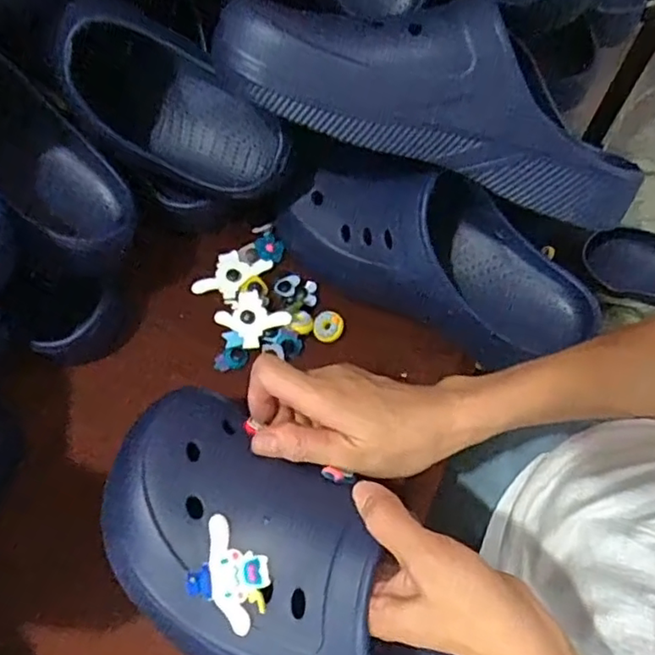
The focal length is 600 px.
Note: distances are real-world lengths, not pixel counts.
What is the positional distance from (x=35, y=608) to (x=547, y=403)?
0.366m

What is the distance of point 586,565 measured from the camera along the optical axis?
1.417 ft

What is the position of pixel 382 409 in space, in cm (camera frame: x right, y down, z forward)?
(3.1, 4.7, 34.6)

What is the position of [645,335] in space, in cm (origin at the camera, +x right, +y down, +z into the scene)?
(20.0, 0.5, 37.8)

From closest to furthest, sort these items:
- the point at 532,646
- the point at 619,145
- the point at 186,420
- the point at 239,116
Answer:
the point at 532,646 < the point at 186,420 < the point at 239,116 < the point at 619,145

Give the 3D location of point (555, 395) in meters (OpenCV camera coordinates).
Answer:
(0.138, 0.041, 0.365)

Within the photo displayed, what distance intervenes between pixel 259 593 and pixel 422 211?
0.259m

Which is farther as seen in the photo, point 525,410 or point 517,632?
point 525,410

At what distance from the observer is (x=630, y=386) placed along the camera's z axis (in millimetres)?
364

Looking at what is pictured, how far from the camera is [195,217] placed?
498 mm

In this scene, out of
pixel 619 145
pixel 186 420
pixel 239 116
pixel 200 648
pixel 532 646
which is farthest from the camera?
pixel 619 145

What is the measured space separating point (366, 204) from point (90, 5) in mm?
225

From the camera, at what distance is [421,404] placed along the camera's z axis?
352 mm

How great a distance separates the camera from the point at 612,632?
39.5 centimetres

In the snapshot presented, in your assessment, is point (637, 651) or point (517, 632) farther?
point (637, 651)

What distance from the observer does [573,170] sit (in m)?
0.378

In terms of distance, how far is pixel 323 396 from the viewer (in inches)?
13.58

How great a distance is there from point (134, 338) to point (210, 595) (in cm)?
22.5

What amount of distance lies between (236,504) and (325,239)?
8.41 inches

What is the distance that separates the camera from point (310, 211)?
0.464 meters

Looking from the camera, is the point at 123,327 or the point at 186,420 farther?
the point at 123,327

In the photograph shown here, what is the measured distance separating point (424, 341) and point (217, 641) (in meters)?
0.247

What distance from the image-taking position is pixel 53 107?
16.27 inches
